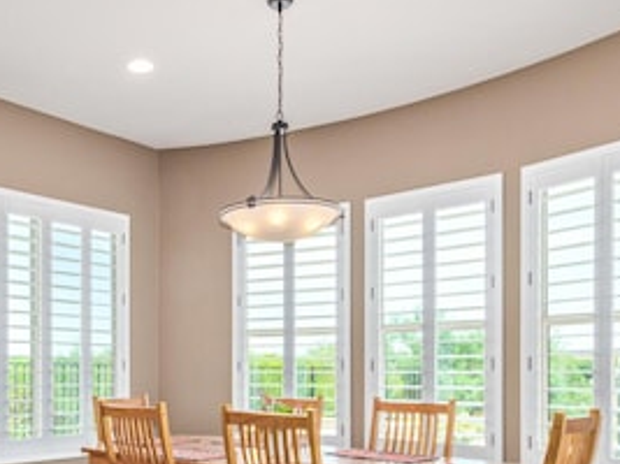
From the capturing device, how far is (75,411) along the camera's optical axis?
497cm

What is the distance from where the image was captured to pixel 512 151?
16.0ft

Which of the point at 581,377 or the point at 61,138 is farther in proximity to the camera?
the point at 61,138

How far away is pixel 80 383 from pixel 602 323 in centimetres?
338

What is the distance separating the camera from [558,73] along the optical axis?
473 cm

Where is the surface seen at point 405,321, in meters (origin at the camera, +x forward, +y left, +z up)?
(5.10, -0.61, -0.62)

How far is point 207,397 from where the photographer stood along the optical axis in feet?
18.8

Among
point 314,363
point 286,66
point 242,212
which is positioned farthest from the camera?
point 314,363

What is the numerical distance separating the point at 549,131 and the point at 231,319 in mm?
2572

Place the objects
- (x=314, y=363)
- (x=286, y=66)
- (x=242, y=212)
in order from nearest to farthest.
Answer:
(x=242, y=212) < (x=286, y=66) < (x=314, y=363)

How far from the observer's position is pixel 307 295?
5.52 m

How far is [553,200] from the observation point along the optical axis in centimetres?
466

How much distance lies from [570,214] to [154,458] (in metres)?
2.80

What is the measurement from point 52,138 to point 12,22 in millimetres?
1526

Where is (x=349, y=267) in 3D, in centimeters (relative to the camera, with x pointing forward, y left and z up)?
(539, -26, -27)

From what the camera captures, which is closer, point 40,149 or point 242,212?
point 242,212

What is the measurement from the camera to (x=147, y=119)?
5397 millimetres

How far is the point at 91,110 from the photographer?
511cm

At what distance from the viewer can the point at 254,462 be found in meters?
2.82

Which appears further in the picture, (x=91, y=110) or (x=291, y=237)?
(x=91, y=110)

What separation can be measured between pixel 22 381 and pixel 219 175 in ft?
7.77

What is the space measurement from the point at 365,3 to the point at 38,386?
3167 mm

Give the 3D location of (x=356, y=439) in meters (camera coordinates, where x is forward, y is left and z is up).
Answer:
(5.16, -0.31, -1.48)
